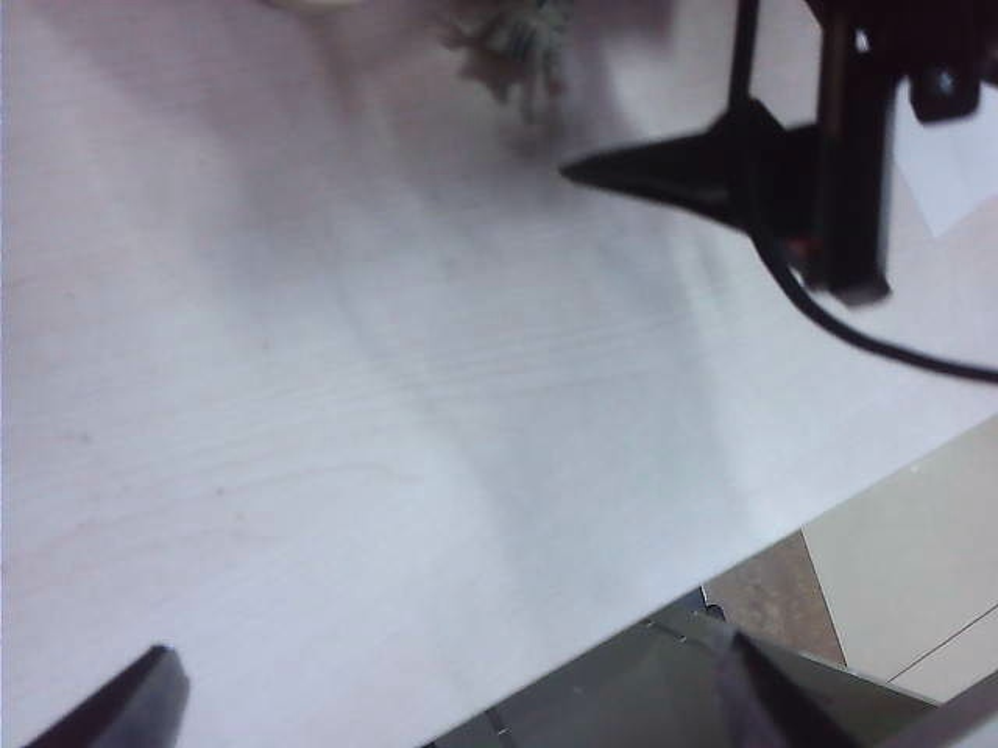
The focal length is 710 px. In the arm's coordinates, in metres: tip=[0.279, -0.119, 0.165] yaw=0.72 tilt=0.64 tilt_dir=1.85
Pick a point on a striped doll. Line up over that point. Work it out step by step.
Striped doll: pixel (515, 38)
Going straight down, the gripper lands at: (349, 519)
Offset right in the picture ~ 0.047 m
Offset up in the picture ~ 0.163 m
Picture right, in the arm's axes = (cos(yaw), sin(yaw)) = (cos(0.72), sin(0.72)) = (0.752, 0.659)
Picture up, in the arm's axes = (-sin(yaw), cos(yaw)) = (-0.659, 0.752)
Move = offset right * picture right + offset up * picture up = 0.047 * (0.752, 0.659) + 0.163 * (-0.659, 0.752) = (-0.072, 0.154) m
Target = tip + move = (0.279, -0.119) + (-0.072, 0.154) = (0.207, 0.035) m
Distance to move = sqrt((-0.072)**2 + 0.154**2) = 0.170 m
Lined up before moving (within 0.02 m)? 0.170 >= 0.02, so no
